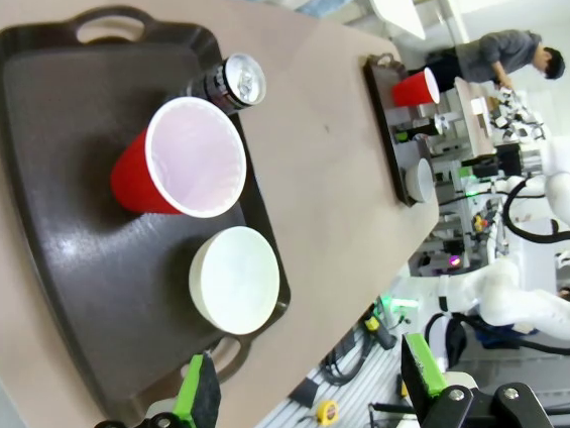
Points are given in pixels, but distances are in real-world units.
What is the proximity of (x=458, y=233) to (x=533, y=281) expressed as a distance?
0.85 meters

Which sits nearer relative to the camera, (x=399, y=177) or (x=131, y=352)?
(x=131, y=352)

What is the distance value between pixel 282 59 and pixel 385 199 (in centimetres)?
40.5

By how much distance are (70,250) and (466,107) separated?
94.30 inches

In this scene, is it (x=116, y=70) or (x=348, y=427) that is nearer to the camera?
(x=116, y=70)

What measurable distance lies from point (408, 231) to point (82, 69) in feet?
2.67

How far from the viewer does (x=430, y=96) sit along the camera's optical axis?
87.3 cm

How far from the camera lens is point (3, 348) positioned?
0.22m

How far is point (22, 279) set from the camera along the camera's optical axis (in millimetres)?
246

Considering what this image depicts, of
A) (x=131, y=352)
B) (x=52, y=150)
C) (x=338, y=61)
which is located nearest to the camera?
(x=52, y=150)

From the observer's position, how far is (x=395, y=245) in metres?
0.83

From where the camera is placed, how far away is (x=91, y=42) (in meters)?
0.31

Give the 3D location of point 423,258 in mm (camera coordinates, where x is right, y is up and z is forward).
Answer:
(1221, -399, 3070)

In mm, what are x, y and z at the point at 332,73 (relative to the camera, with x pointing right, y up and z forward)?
(94, 282, 694)

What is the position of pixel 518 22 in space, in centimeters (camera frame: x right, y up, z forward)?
(289.5, 239.1, 346.3)

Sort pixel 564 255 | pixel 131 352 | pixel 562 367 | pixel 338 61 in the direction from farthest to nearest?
1. pixel 564 255
2. pixel 562 367
3. pixel 338 61
4. pixel 131 352

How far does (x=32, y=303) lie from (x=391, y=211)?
0.75 metres

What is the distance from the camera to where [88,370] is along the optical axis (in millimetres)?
274

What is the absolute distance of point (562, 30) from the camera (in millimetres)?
3342

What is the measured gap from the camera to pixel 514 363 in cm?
292.0

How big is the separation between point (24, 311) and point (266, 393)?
1.064 ft

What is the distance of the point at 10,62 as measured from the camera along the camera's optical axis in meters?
0.25

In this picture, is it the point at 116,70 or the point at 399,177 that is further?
the point at 399,177
